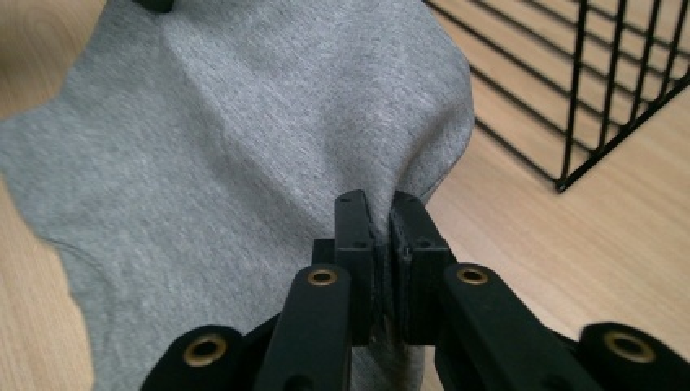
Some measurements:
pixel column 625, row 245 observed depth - 0.175 m.
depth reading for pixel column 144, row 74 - 0.199 m.
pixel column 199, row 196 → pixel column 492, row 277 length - 0.153 m.
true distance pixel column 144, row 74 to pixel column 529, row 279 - 0.231 m.
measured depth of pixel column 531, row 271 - 0.169 m.
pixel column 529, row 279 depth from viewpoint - 0.167 m.
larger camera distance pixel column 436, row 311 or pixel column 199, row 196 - Pixel column 199, row 196.
